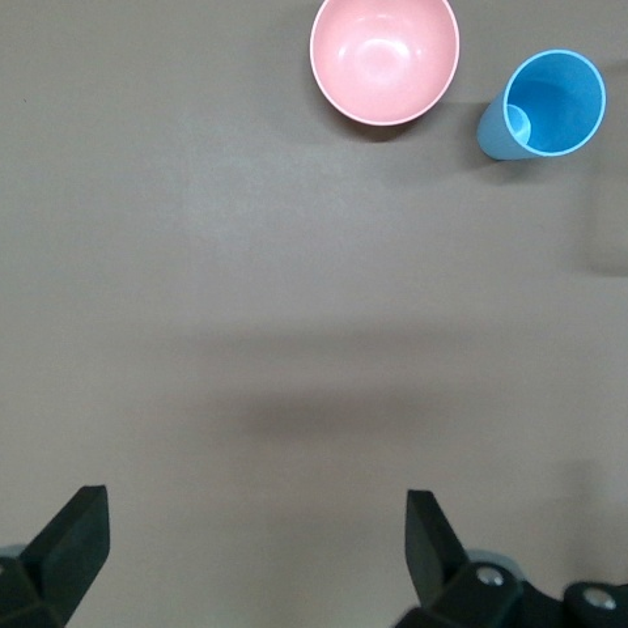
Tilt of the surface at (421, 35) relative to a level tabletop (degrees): 44°
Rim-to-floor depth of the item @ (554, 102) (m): 0.10 metres
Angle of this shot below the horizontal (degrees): 82°
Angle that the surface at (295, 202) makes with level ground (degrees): 0°
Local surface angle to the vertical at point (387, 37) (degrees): 75°
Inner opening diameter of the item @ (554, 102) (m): 0.08 metres
